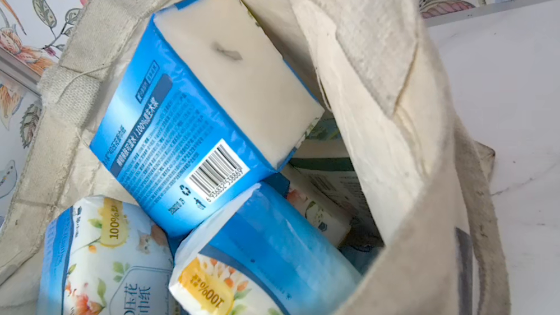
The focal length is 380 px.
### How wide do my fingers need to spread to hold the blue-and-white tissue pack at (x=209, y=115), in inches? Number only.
3.3

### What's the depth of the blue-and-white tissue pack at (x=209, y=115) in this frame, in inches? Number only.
7.0

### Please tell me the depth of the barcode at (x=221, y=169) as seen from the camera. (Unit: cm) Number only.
18.6

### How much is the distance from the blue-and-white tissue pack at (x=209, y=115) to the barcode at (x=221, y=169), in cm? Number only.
2.5

